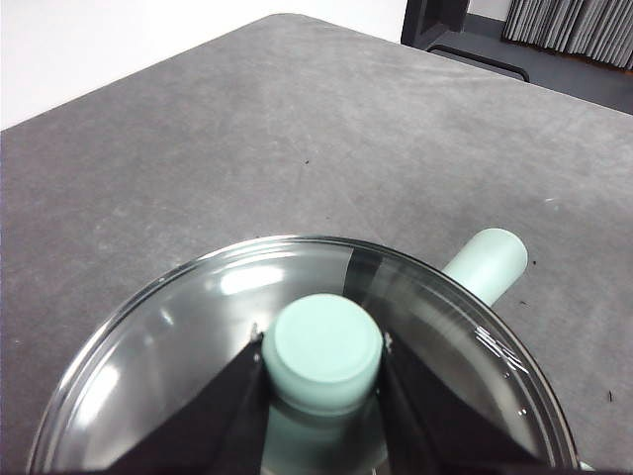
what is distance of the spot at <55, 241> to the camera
37.1 centimeters
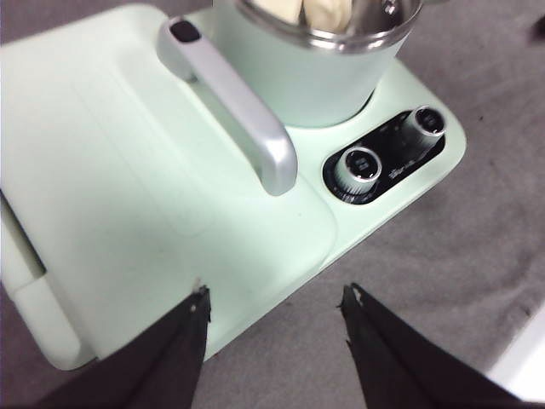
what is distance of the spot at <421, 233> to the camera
37.0 centimeters
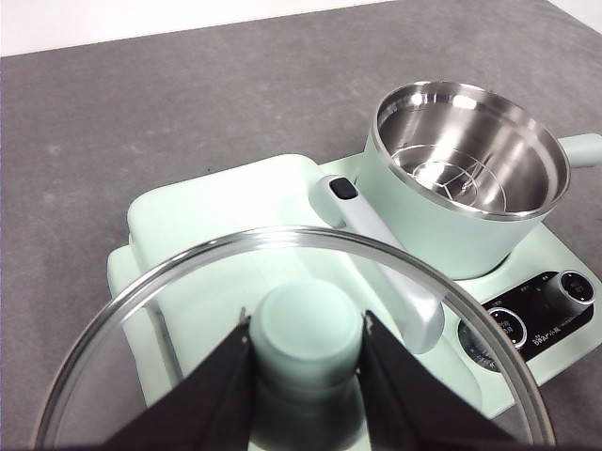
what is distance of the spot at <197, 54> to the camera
61.1 centimeters
